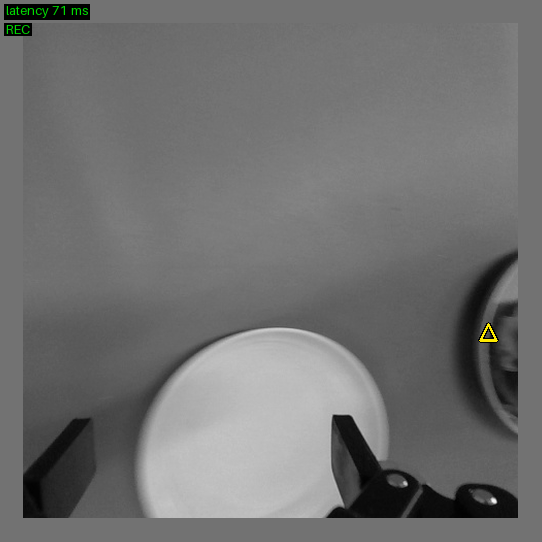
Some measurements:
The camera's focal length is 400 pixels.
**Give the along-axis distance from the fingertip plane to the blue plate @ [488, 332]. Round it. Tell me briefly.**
That'd be 20cm.

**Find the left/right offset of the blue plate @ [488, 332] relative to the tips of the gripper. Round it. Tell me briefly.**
For the blue plate @ [488, 332]: 24cm right.

